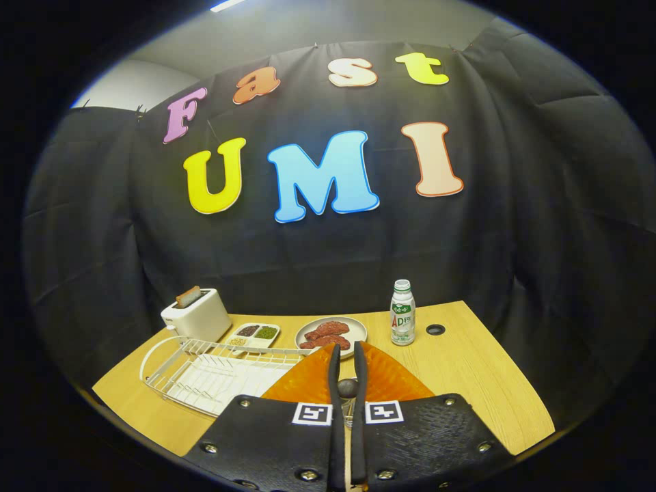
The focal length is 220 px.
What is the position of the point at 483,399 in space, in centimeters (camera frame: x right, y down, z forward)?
(27.4, 32.0, 23.2)

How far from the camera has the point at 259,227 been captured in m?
0.732

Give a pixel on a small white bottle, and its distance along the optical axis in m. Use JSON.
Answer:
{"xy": [402, 312], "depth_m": 0.457}

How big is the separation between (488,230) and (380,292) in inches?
17.49

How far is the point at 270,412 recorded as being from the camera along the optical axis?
0.190 ft

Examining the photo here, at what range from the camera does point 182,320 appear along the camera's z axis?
0.479 m

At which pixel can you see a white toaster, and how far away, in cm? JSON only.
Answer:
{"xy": [198, 316], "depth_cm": 54.1}

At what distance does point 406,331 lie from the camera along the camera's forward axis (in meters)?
0.467

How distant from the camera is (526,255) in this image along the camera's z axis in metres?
0.528

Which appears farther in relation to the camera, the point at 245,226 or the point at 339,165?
the point at 245,226

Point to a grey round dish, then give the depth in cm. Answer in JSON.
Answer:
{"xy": [308, 338], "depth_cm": 56.3}

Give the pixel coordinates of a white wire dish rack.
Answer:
(213, 372)

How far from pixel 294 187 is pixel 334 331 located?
51.1 cm

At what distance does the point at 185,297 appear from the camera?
56.8 cm

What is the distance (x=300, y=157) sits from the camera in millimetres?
667

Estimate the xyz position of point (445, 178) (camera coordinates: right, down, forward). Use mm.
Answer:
(361, -249, 600)

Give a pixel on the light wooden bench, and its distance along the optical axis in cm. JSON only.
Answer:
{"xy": [486, 383], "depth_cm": 27.2}

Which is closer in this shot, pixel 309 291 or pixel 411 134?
pixel 411 134

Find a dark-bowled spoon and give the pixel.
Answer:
(347,387)

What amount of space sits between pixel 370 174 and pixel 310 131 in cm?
26.4

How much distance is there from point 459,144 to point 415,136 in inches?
6.00

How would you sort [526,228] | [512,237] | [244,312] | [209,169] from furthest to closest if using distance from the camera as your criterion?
[244,312], [209,169], [512,237], [526,228]

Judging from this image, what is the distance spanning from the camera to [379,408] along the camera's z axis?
6.0cm
